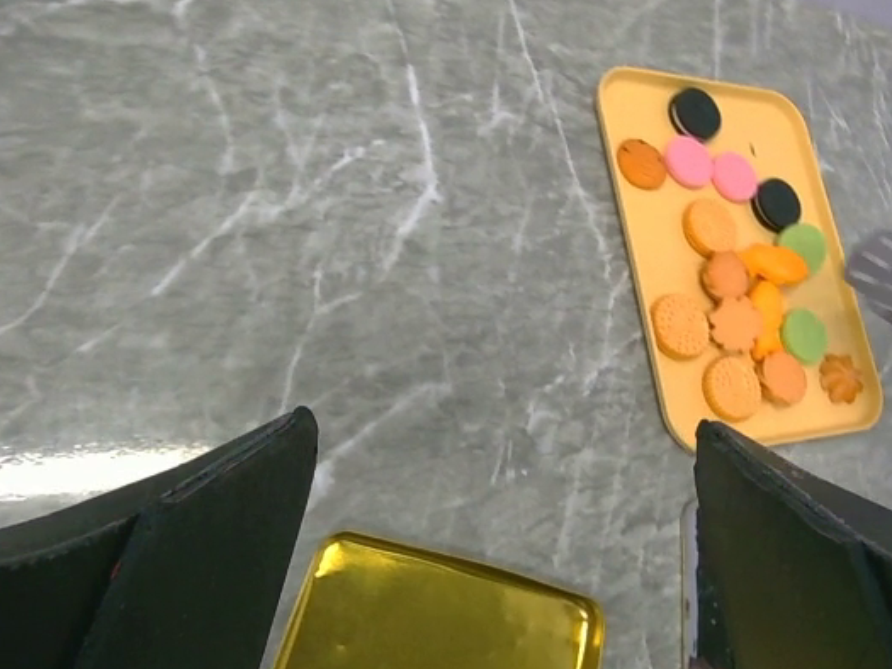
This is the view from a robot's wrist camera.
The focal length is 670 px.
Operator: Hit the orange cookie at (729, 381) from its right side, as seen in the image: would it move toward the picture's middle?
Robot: Yes.
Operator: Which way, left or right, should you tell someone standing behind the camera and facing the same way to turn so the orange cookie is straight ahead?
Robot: Right.
